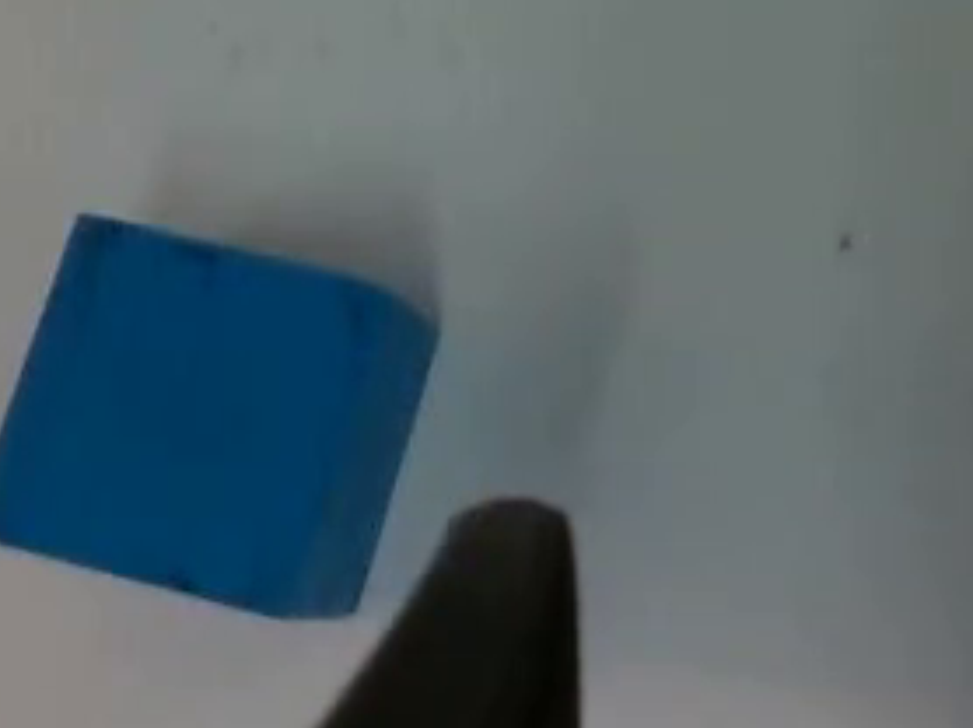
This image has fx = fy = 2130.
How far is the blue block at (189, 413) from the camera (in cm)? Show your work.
Real span ≈ 6.0 cm
Edge pixels: (26, 369), (397, 470)
Span in pixels = √((397 − 26)² + (470 − 369)²) = 385 px
Distance = focal length × real span / span in pixels = 2130 × 6.0 / 385 = 33.2 cm
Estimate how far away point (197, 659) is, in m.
0.343
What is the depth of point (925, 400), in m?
0.344
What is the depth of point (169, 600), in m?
0.347
